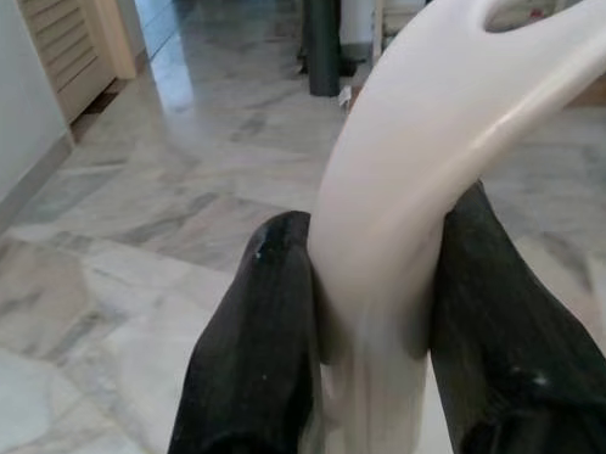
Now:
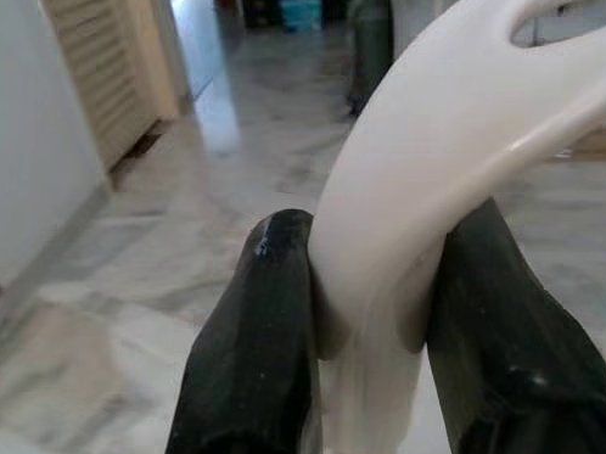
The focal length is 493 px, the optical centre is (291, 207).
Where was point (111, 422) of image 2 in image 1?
[87, 334]
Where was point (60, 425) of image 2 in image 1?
[40, 339]
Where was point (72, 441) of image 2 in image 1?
[53, 350]
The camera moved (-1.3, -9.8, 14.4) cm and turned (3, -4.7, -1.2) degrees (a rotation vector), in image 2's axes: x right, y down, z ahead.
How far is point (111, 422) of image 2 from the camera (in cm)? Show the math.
Same point in image 1: (87, 334)
Lens distortion: small
With the camera's turn undone = (87, 334) rotated by (-3, 4.7, 1.2) degrees = (128, 354)
Parallax in y = 354 − 422 = -68 px
Pixels from centre = 354 − 207 = 147 px
Depth = (focal length × move down − pixels from centre × move ahead) ÷ parallax = (493 × (-9.8) − 147 × 14.4) ÷ (-68) = (-4831.4 − 2116.8) ÷ (-68) = -6948.2 ÷ (-68) = 102.2 cm
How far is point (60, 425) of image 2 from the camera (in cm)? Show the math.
Same point in image 1: (40, 339)
Lens distortion: small
With the camera's turn undone = (40, 339) rotated by (-3, 4.7, 1.2) degrees = (83, 357)
Parallax in y = 357 − 425 = -68 px
Pixels from centre = 357 − 207 = 150 px
Depth = (focal length × move down − pixels from centre × move ahead) ÷ parallax = (493 × (-9.8) − 150 × 14.4) ÷ (-68) = (-4831.4 − 2160) ÷ (-68) = -6991.4 ÷ (-68) = 102.8 cm
